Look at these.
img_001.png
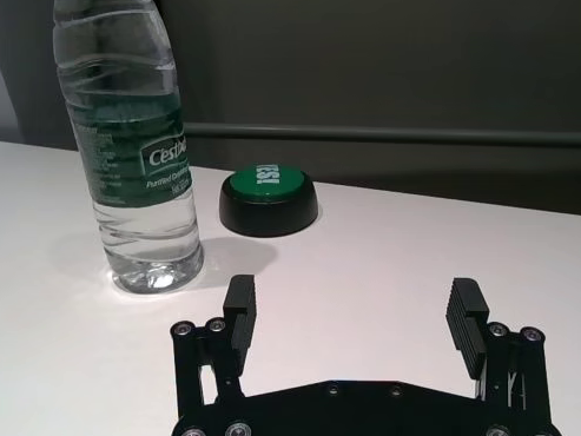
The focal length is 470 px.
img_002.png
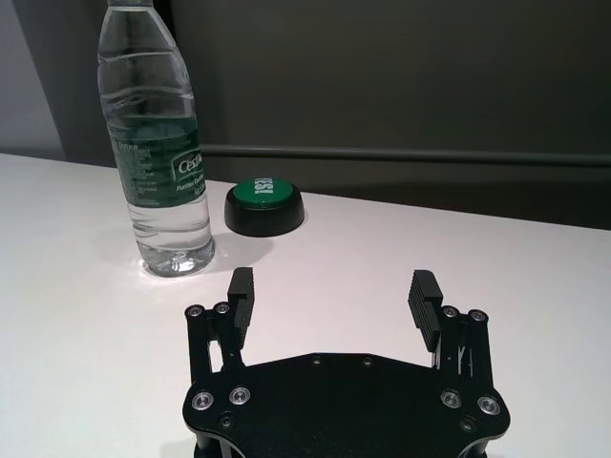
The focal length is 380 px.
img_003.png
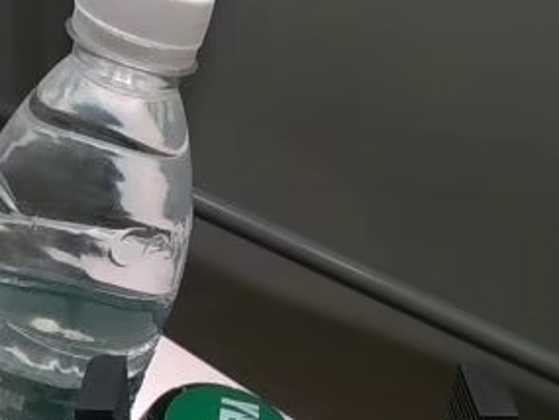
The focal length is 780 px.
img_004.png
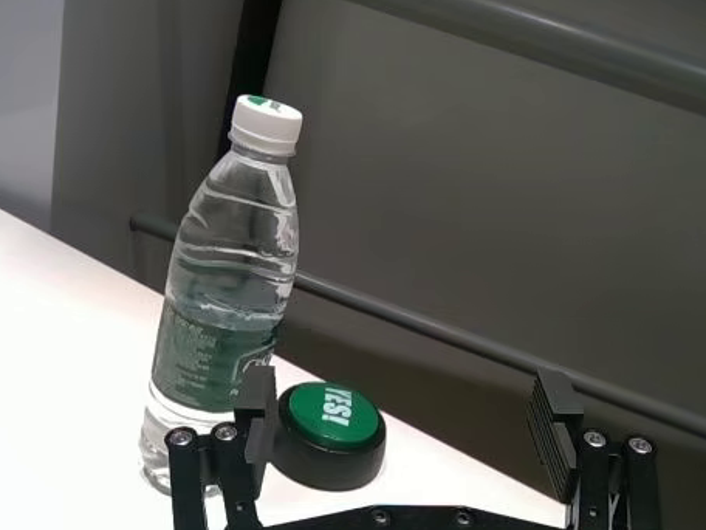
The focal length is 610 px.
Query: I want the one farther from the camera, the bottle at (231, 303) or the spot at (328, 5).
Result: spot at (328, 5)
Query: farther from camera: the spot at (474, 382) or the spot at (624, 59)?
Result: spot at (474, 382)
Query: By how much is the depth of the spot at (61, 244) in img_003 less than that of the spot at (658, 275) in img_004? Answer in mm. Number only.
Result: 603
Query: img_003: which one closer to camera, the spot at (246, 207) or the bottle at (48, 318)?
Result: bottle at (48, 318)
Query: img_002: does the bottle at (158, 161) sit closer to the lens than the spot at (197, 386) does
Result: No.
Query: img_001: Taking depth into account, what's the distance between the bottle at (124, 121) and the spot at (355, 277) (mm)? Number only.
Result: 175
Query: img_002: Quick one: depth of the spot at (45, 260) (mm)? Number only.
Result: 332
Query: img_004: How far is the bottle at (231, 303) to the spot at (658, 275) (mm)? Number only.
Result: 694
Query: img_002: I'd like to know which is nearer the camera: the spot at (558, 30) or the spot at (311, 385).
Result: spot at (311, 385)
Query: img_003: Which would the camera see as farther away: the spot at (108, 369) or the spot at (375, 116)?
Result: spot at (375, 116)
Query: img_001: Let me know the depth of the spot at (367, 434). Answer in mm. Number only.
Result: 97
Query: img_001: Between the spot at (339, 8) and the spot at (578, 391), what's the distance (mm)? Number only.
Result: 704
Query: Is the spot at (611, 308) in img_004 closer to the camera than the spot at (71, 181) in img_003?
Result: No.
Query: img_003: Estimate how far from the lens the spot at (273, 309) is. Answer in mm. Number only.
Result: 901
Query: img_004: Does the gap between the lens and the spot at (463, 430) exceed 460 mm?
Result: Yes.
